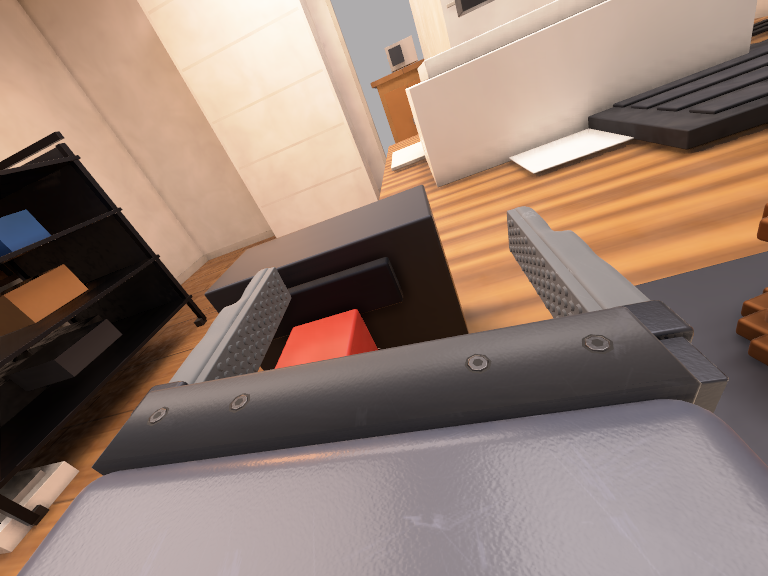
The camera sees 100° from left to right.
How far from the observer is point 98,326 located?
6.207 ft

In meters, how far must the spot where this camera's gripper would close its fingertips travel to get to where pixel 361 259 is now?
0.046

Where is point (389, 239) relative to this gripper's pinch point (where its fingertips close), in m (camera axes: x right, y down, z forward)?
(0.001, -0.014, 0.035)

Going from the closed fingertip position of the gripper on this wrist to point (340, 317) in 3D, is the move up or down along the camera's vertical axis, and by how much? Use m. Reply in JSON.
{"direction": "down", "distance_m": 0.032}

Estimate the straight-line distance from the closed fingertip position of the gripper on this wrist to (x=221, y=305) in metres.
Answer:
0.134

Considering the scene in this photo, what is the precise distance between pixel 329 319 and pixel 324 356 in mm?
33

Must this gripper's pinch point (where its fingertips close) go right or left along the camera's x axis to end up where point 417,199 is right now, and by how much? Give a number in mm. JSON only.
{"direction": "right", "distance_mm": 20}

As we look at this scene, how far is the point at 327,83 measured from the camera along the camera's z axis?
9.539 ft

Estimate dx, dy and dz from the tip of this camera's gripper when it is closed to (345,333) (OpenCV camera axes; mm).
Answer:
(-23, 39, 19)

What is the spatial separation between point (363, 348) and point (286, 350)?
0.044m

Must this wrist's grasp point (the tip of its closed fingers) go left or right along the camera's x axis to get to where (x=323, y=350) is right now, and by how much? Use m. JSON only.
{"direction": "left", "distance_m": 0.034}

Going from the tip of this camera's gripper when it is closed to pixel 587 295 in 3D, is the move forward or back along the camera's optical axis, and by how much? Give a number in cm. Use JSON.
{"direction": "back", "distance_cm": 7.0}

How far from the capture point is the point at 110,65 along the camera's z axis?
3.222m

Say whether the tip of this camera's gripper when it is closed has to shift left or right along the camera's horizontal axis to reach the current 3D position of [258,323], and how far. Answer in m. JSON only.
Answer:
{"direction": "left", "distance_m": 0.055}

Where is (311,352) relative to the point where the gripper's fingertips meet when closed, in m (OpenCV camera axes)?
(-0.041, 0.049, 0.016)

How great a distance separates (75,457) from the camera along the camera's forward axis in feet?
5.430

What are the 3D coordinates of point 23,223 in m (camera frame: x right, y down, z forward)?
(-1.954, -0.350, 1.744)

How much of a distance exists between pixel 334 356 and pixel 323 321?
0.037m

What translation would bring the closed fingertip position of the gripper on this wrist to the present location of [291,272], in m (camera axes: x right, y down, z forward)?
(-0.061, 0.005, 0.049)

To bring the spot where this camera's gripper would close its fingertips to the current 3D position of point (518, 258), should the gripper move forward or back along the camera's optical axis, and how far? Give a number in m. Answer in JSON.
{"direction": "back", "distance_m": 0.021}
